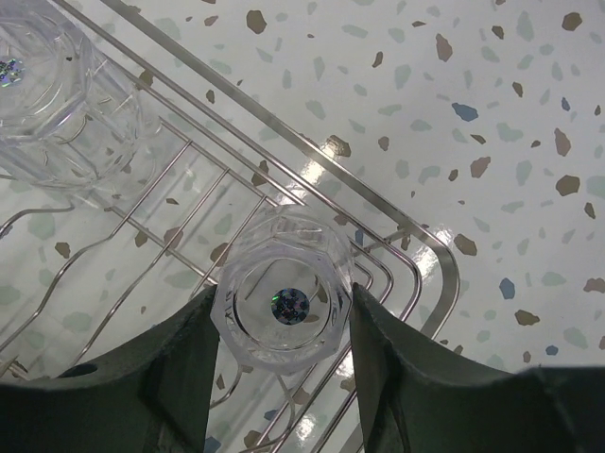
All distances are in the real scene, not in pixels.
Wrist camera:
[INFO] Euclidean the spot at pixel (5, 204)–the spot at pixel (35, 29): 15.5 centimeters
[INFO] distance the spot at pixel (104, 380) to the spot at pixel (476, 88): 30.9 centimeters
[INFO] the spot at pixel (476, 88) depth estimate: 28.5 centimeters
